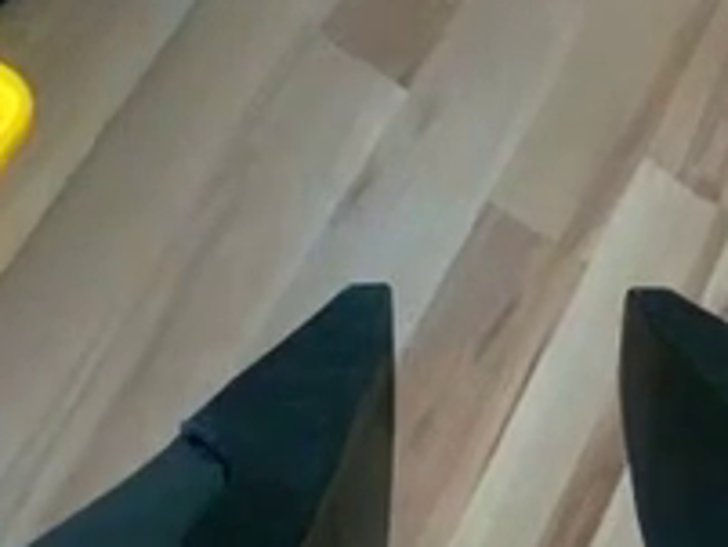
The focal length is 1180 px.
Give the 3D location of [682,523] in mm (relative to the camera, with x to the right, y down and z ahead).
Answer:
(24, 19, 90)

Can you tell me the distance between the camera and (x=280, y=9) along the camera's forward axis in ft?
1.362

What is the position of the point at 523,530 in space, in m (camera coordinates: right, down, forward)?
(0.054, 0.085, 0.404)

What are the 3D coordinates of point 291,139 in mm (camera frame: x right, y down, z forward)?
(-25, -47, 407)

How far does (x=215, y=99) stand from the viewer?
1.323 feet

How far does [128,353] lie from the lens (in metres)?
0.382

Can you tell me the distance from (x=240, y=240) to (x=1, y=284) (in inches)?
3.02

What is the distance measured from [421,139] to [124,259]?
11.2 centimetres

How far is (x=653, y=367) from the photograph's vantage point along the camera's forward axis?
0.094m

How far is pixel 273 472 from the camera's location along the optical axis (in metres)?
0.071

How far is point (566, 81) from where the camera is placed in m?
0.439

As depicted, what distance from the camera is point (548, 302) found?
42.1 cm

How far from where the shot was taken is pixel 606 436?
1.370 feet

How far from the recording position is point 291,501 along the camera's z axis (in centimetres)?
6.8

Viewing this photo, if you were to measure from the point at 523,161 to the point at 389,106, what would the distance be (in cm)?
5.4
